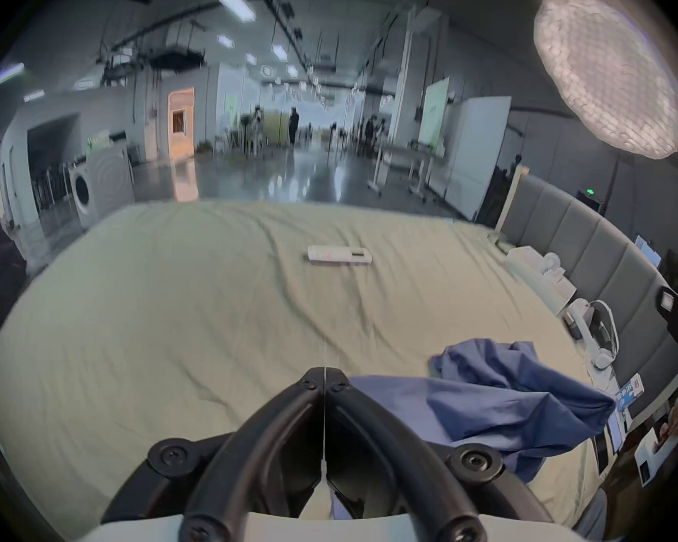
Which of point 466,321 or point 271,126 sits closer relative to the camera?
point 466,321

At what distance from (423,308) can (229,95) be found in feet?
24.081

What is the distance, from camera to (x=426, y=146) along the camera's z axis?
2.962 meters

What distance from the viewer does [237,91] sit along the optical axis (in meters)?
4.443

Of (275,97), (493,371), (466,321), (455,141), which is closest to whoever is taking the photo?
(493,371)

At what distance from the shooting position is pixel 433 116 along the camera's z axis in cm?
308.2

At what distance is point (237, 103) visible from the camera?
4.643 meters

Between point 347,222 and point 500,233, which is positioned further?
point 500,233

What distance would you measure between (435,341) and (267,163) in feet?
15.827

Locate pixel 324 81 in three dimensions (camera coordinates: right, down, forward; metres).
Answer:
(-0.377, -5.433, 4.726)

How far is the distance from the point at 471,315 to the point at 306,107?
6807 millimetres

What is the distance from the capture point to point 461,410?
0.723 ft

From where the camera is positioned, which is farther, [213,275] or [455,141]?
[455,141]

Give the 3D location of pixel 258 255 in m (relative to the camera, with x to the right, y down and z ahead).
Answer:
(-0.193, -0.039, 0.500)

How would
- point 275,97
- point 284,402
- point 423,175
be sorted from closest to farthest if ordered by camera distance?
point 284,402 < point 423,175 < point 275,97

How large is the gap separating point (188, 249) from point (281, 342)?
380 millimetres

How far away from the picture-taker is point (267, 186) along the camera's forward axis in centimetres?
282.8

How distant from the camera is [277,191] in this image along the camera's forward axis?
267.0 cm

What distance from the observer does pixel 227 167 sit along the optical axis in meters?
3.724

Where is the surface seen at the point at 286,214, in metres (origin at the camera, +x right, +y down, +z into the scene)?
(-0.179, -0.193, 0.717)

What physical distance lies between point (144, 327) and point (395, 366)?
17.03 inches

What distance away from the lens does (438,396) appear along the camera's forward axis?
10.02 inches

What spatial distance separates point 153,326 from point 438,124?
4278 mm
